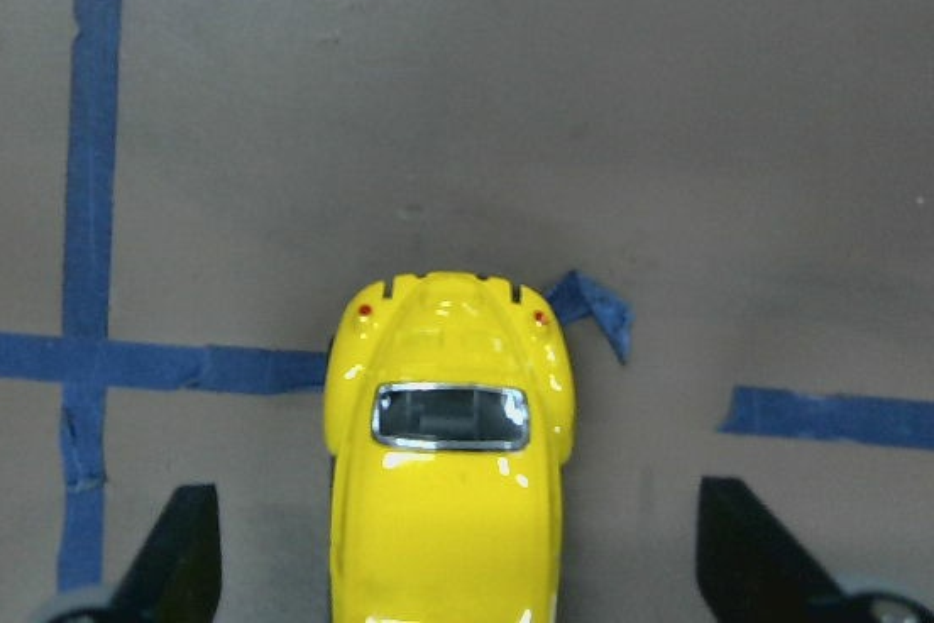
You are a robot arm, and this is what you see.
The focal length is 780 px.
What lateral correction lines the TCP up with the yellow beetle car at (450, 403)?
0.003 m left
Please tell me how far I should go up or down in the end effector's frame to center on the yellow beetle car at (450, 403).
0.030 m up
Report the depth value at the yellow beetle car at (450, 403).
0.132 m
